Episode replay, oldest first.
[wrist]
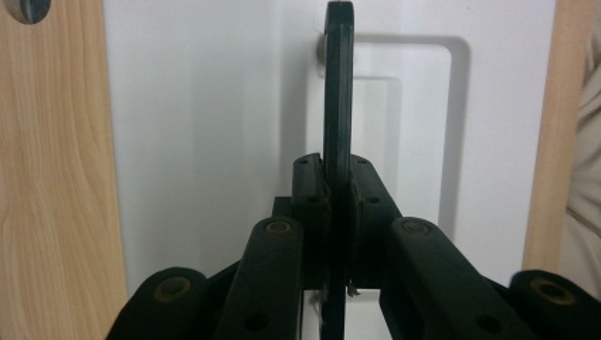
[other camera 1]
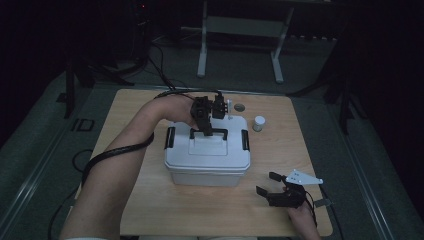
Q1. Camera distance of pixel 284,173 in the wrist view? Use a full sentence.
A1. The distance from the camera to pixel 284,173 in the wrist view is 30.2 cm.

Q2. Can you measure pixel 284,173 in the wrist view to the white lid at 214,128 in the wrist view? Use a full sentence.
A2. distance from pixel 284,173 in the wrist view to the white lid at 214,128 in the wrist view is roughly 8.1 cm

